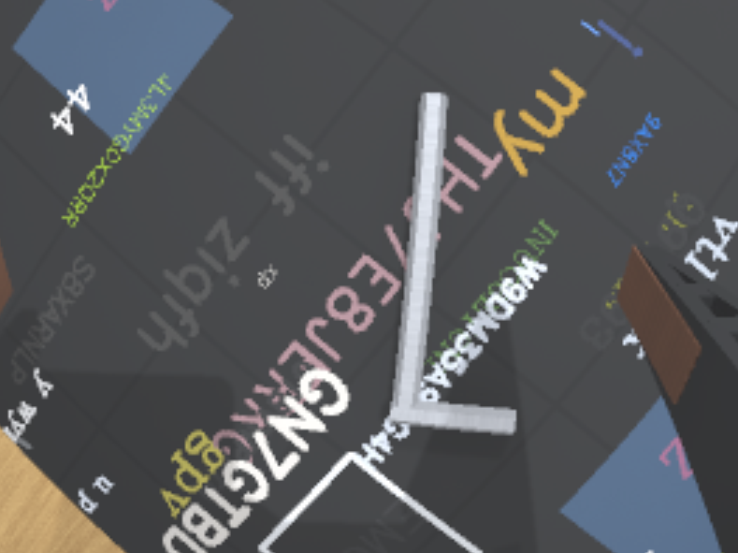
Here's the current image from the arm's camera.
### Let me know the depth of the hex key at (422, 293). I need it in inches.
5.7 in.

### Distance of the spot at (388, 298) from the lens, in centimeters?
15.1 cm.

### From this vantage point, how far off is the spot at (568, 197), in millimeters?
144 mm.

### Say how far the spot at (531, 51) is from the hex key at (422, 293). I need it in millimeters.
61 mm.

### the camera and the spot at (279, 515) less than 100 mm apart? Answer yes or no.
No.

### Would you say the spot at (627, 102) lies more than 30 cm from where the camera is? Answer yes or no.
No.

